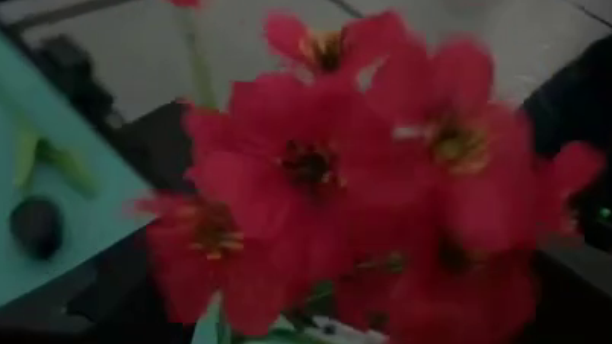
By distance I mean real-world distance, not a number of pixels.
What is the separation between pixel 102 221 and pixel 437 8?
2697 mm

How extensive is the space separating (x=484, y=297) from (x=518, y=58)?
2878 millimetres

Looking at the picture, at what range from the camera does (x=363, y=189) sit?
7.9cm

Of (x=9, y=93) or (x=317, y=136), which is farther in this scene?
(x=9, y=93)

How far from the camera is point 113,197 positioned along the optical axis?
0.422 meters

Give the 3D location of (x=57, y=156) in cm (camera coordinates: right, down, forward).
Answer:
(-21.6, -1.4, 42.1)

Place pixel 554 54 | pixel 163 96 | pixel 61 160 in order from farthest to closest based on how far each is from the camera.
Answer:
pixel 554 54
pixel 163 96
pixel 61 160

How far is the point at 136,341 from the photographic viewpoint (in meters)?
0.070

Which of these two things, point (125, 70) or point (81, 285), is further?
point (125, 70)

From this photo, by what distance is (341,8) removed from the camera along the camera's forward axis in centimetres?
247.6

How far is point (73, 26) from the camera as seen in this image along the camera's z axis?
70.70 inches

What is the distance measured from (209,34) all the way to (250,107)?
2018 millimetres

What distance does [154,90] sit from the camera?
1.716 m

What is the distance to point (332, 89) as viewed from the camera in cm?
8.1

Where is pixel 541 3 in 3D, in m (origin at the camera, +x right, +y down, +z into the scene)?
(1.557, -1.114, 3.210)

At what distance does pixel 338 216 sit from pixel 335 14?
247.6cm

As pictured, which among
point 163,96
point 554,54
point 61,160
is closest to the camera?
point 61,160

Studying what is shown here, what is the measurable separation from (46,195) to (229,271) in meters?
0.377

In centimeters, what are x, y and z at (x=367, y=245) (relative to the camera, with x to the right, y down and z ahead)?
(1.0, 1.2, 8.0)

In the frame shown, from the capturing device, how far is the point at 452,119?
0.080m

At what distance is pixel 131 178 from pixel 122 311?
1.302ft

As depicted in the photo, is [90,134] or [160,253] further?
[90,134]

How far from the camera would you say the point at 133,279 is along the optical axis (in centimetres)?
6.9
